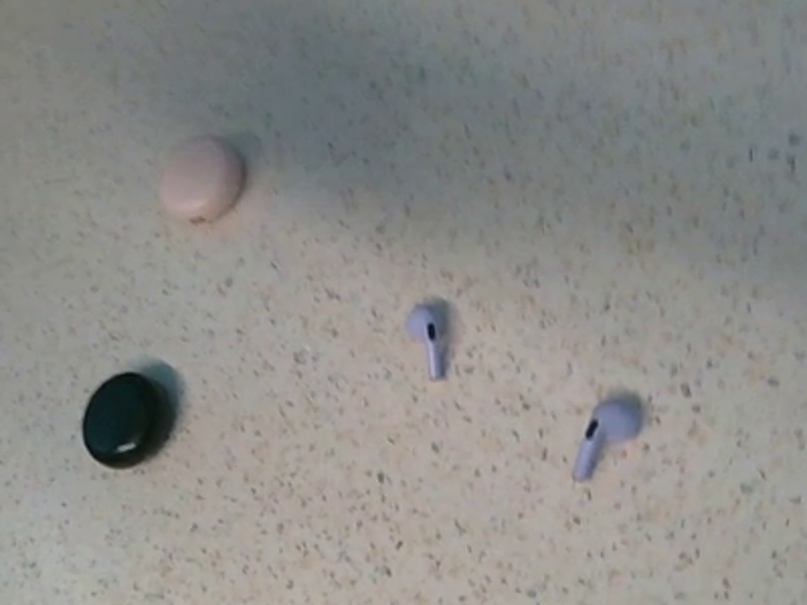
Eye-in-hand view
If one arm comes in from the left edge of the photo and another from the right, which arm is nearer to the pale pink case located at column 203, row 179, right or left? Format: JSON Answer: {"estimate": "left"}
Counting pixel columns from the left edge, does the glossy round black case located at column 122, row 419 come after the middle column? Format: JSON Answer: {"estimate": "no"}
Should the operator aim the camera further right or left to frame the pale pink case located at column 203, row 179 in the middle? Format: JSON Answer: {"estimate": "left"}
